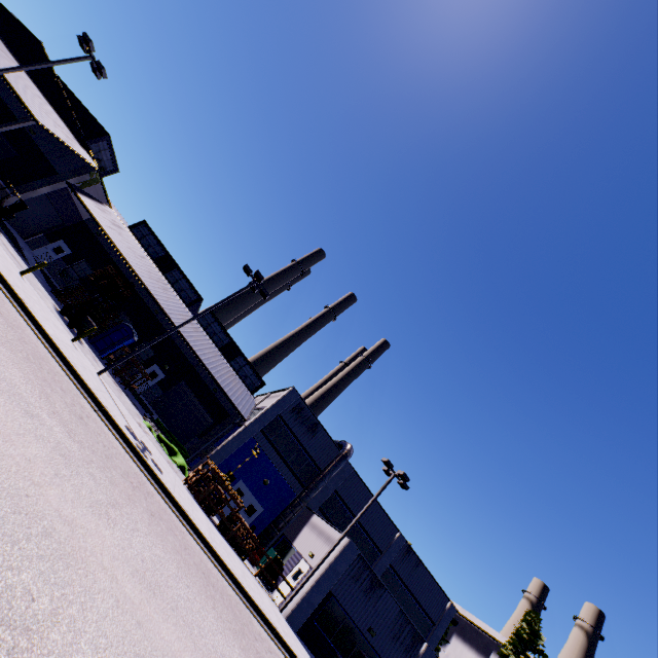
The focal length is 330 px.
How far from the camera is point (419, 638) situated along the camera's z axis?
19781mm

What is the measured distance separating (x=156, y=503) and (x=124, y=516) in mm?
3873

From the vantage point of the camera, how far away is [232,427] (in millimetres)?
27016

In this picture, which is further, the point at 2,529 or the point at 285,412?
the point at 285,412

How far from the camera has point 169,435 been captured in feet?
81.4

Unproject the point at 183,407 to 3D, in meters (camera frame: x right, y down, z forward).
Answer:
(-13.93, 7.53, 31.50)

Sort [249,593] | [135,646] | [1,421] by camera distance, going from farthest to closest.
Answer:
[249,593] → [1,421] → [135,646]

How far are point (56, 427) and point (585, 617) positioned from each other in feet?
218

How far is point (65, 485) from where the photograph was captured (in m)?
6.01

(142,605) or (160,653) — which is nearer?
(160,653)

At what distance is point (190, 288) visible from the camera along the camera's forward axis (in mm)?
37094

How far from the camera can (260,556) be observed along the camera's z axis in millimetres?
22234

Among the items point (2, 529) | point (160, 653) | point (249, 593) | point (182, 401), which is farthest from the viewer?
point (182, 401)

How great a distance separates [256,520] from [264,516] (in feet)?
2.15

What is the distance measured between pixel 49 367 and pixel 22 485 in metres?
7.39

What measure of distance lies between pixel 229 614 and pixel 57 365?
9.99m

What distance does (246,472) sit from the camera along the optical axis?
83.4 feet

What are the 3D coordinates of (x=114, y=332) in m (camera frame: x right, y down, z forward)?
(-16.65, 0.28, 25.55)

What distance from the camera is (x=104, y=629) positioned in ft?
14.0

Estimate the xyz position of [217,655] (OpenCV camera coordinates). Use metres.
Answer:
(-2.36, 6.91, 6.96)

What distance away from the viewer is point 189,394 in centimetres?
3198

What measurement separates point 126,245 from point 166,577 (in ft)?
95.9

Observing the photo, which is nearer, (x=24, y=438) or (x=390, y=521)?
(x=24, y=438)
